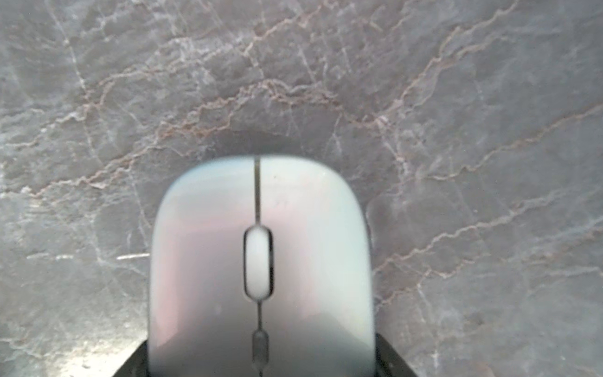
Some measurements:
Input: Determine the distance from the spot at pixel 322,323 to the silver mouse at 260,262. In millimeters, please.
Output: Around 19 millimeters.
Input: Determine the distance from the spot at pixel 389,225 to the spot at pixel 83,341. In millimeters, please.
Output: Around 104 millimeters.
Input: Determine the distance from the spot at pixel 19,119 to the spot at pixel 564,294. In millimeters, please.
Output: Around 176 millimeters.
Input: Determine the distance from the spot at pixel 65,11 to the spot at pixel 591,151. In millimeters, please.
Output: Around 160 millimeters.
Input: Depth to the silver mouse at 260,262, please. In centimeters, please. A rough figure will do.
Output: Around 7 centimeters.
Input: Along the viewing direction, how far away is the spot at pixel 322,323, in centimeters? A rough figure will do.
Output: Around 7 centimeters.
